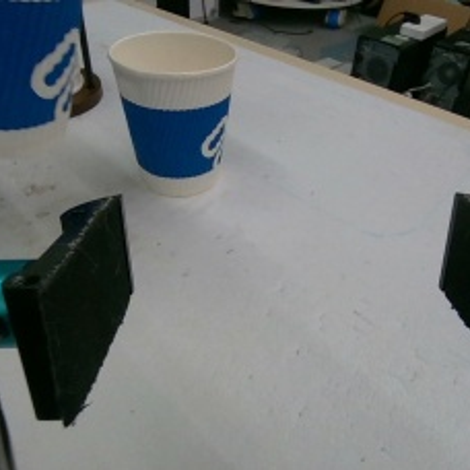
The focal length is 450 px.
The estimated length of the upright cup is 11.0 centimetres.
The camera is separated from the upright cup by 26.5 centimetres.
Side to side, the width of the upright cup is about 6.4 centimetres.
